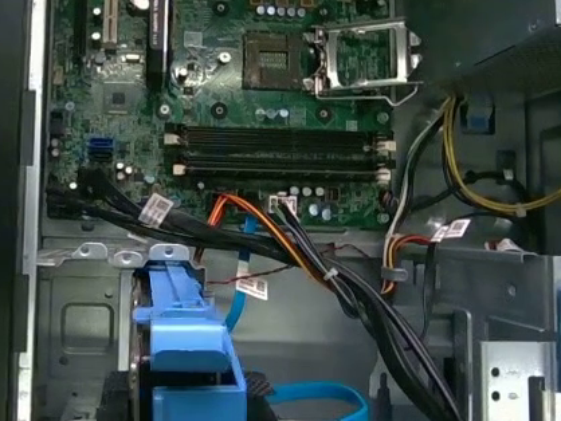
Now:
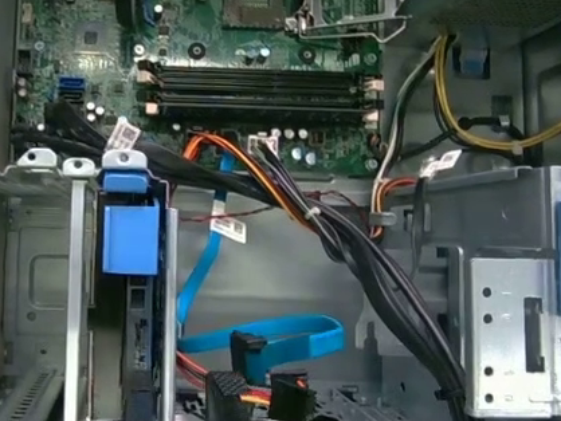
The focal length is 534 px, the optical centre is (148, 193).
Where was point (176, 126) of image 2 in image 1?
[200, 185]
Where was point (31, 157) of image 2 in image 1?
[85, 250]
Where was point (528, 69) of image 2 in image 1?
[531, 126]
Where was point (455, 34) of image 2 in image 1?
[463, 96]
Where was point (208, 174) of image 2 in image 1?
[233, 240]
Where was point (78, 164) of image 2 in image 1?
[127, 256]
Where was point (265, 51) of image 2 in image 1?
[283, 111]
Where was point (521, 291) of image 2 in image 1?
[526, 371]
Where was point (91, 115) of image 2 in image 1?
[121, 174]
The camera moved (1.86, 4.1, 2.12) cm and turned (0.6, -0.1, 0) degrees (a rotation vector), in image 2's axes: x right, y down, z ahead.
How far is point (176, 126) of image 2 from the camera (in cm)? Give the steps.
Match in image 1: (200, 185)
Lens distortion: small
Corrected for the turn = (200, 185) rotated by (-0.6, 0.1, 0) degrees = (201, 191)
Disparity in y = 191 − 126 = 65 px
Pixels from centre = 191 − 193 = -2 px
Depth = (focal length × move down − pixels from centre × move ahead) ÷ disparity = (534 × 4.1 − (-2) × 2.12) ÷ 65 = (2189.4 − (-4.24)) ÷ 65 = 2193.64 ÷ 65 = 33.7 cm
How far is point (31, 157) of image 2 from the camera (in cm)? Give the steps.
Match in image 1: (85, 250)
Lens distortion: small
Corrected for the turn = (85, 250) rotated by (-0.6, 0.1, 0) degrees = (86, 256)
Disparity in y = 256 − 157 = 99 px
Pixels from centre = 256 − 193 = 63 px
Depth = (focal length × move down − pixels from centre × move ahead) ÷ disparity = (534 × 4.1 − 63 × 2.12) ÷ 99 = (2189.4 − 133.56) ÷ 99 = 2055.84 ÷ 99 = 20.8 cm
